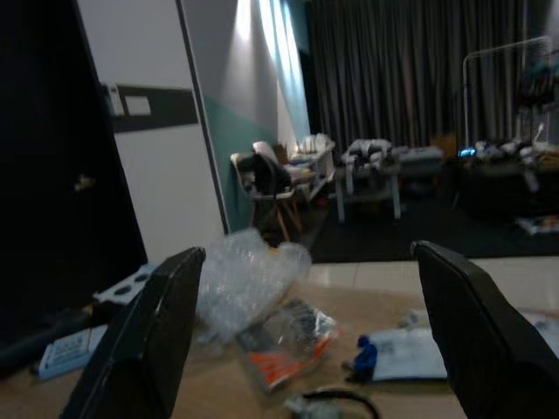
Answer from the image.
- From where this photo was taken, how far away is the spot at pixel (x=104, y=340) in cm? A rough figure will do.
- 7 centimetres
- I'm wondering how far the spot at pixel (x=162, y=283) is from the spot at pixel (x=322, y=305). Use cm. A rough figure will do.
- 42 centimetres
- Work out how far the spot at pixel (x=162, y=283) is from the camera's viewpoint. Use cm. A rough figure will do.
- 8 centimetres
